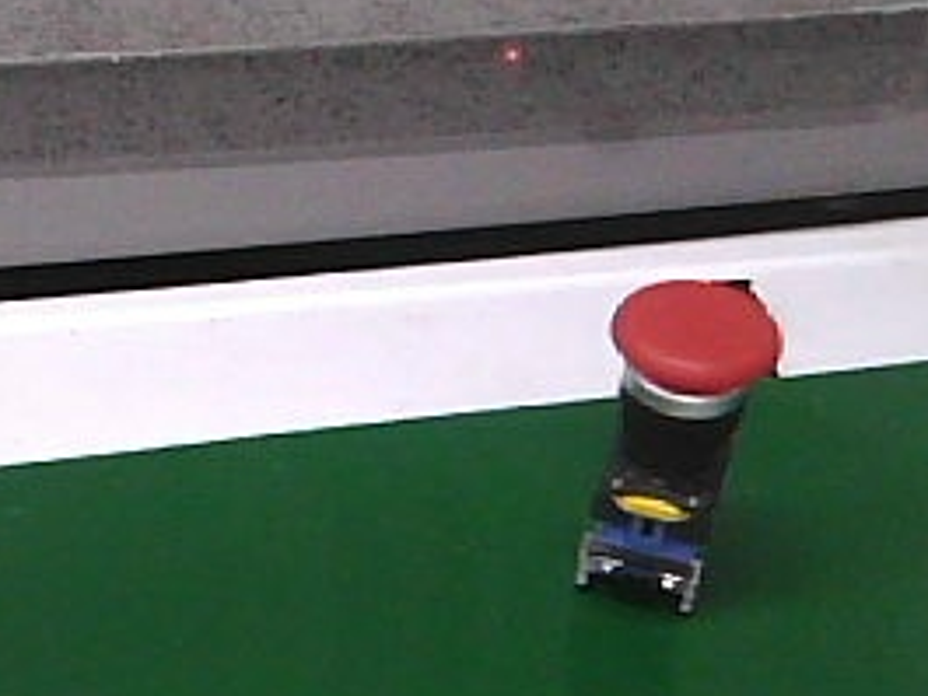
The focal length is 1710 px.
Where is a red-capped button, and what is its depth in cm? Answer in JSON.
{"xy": [698, 341], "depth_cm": 36.9}
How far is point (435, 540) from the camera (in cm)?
44.4
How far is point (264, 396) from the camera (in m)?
0.599
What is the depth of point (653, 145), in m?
0.648
